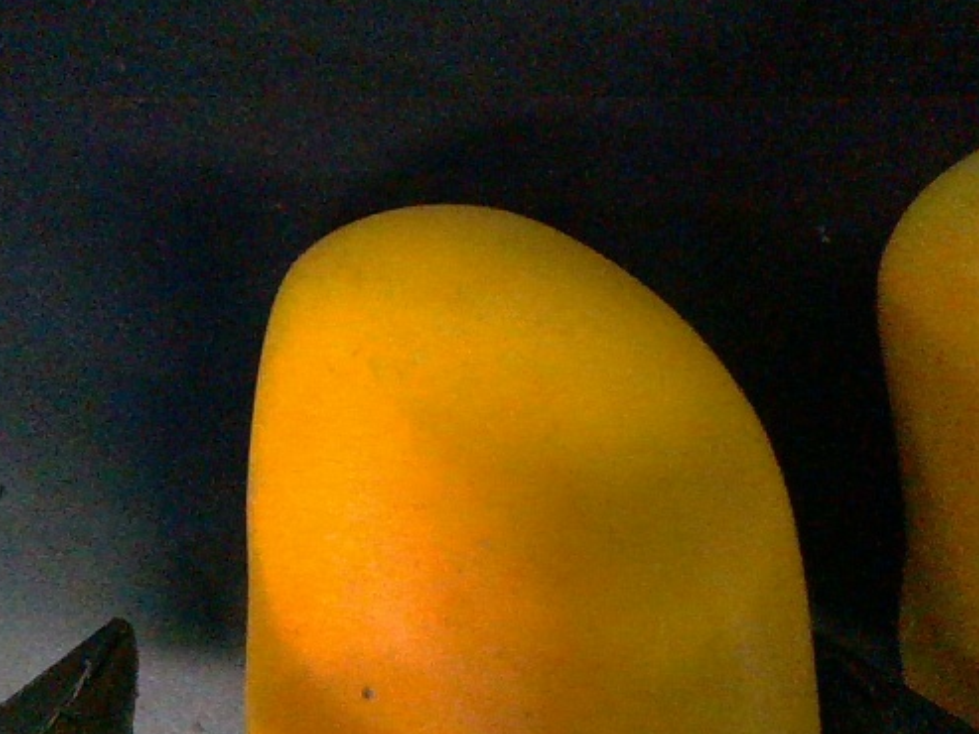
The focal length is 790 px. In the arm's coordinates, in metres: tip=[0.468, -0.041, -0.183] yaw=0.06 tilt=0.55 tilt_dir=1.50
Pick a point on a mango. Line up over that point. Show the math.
Mango: at (527, 489)
Where the gripper would land: (457, 654)
Offset right in the picture ≈ 0.000 m
Offset up in the picture ≈ 0.020 m
Picture right, in the arm's axes = (cos(yaw), sin(yaw)) = (cos(0.06), sin(0.06)) = (0.998, 0.060)
Picture up, in the arm's axes = (-sin(yaw), cos(yaw)) = (-0.060, 0.998)
Move = offset right · picture right + offset up · picture up = 0.000 · (0.998, 0.060) + 0.020 · (-0.060, 0.998) = (-0.001, 0.020) m
New position = tip + move = (0.468, -0.041) + (-0.001, 0.020) = (0.467, -0.021) m
Distance to move = √((-0.001)² + 0.020²) = 0.02002 m
Lined up before moving (within 0.02 m)? 0.02002 ≥ 0.02, so no
